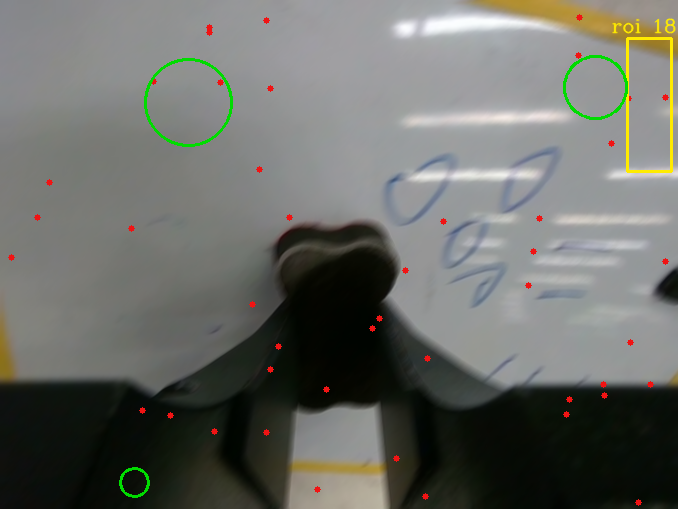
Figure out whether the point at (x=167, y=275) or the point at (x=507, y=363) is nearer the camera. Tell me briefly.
The closer one is the point at (x=167, y=275).
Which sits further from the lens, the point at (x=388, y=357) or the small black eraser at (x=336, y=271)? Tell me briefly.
That's the small black eraser at (x=336, y=271).
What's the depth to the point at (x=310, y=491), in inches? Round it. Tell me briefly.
Around 9in.
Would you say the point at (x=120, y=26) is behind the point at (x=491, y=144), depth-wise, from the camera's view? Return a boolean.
false
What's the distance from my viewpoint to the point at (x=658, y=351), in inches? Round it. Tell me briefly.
Maybe 7in.
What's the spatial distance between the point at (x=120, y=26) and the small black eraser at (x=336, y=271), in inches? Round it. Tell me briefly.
4in
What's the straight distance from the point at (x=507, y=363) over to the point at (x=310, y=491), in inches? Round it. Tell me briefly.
Close to 5in.
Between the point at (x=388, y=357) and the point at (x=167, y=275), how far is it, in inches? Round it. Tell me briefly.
Estimated: 4in.
